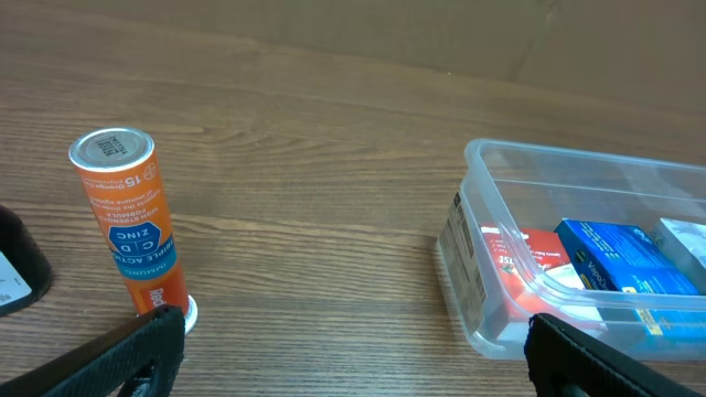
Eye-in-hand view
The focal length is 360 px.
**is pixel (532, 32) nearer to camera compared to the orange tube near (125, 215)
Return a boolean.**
false

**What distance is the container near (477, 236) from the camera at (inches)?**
It's roughly 9.5 in from the lens.

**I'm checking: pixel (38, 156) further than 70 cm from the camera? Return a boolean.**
false

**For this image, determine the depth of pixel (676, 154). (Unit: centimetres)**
Around 54.9 cm.

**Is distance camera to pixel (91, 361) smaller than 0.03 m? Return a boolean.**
false

